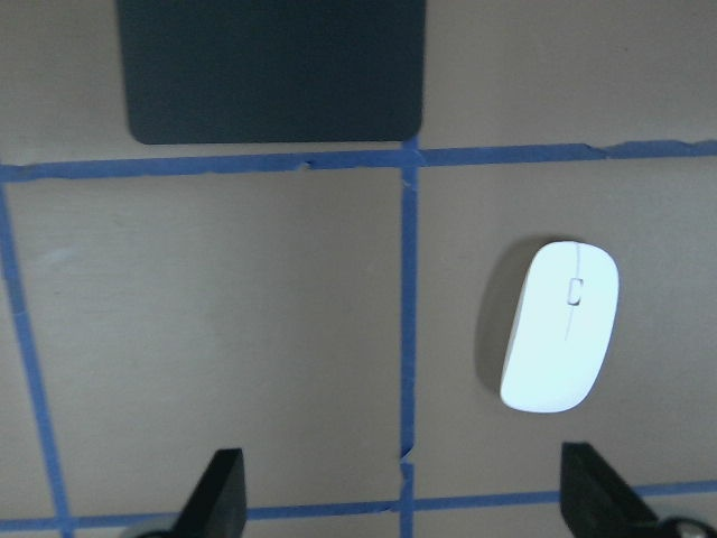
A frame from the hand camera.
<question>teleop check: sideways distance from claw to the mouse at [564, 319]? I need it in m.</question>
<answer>0.109 m to the right, roughly.</answer>
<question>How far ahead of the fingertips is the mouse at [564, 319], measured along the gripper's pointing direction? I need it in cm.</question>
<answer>15.2 cm ahead.</answer>
